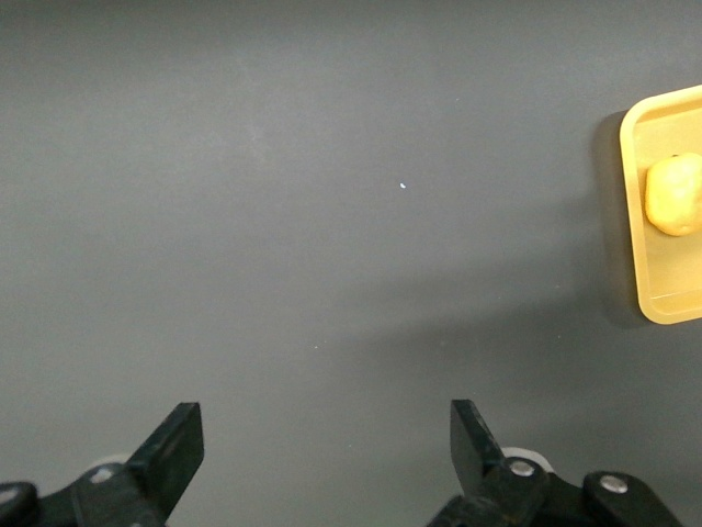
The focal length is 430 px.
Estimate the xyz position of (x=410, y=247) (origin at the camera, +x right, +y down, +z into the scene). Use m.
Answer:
(0.068, -0.025, 0.514)

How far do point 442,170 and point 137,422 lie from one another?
0.50 metres

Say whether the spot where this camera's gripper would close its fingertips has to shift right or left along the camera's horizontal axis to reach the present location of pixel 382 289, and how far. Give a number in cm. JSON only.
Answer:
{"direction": "right", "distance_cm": 4.4}

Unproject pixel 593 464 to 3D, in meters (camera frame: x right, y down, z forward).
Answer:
(0.322, 0.264, 0.566)

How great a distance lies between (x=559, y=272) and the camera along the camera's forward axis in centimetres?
52.0

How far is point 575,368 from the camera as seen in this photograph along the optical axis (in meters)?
0.54

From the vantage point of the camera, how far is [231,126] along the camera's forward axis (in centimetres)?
48.8

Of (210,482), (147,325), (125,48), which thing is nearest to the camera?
(125,48)

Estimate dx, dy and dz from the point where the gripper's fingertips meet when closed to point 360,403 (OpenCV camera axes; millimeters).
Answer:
(18, 112, 385)

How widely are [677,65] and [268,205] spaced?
49.4 cm

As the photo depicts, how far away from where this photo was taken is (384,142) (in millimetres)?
492

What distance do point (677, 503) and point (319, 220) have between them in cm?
61.4

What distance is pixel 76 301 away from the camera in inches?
20.65

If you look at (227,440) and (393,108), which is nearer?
(393,108)

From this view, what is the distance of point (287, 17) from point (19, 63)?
12.11 inches

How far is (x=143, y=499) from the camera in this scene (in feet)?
0.29

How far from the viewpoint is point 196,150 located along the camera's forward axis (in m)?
0.49

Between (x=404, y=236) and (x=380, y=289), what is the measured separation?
0.07 metres

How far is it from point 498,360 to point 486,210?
191mm

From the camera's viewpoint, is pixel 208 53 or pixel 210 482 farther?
pixel 210 482

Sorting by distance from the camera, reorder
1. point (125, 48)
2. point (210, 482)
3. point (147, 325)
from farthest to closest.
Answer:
point (210, 482) → point (147, 325) → point (125, 48)

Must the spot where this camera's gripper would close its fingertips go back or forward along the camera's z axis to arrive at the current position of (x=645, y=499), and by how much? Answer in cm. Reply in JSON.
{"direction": "back", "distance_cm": 7.2}

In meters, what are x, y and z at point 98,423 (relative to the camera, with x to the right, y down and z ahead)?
(-0.337, 0.204, 0.554)

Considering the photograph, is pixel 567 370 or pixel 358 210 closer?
pixel 358 210

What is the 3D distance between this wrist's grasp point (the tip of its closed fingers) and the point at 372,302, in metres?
0.36

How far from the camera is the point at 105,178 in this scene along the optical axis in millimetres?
498

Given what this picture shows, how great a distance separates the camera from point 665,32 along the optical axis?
0.47m
